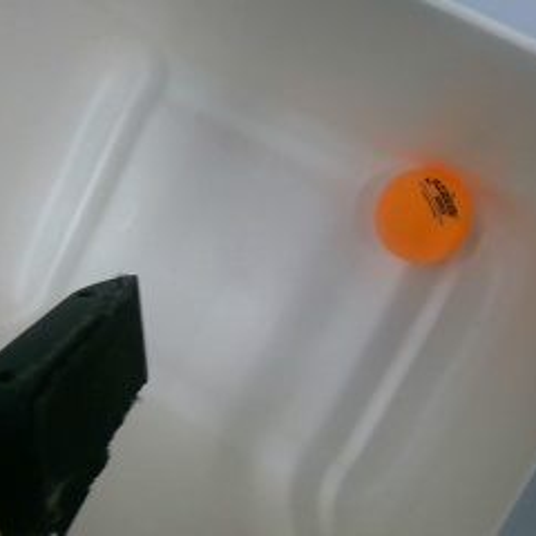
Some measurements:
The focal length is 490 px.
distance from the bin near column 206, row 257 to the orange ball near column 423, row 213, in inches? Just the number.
4.3

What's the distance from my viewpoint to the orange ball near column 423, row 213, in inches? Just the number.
8.8

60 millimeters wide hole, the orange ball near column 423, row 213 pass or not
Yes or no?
Yes

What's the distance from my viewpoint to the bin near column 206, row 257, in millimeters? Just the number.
249

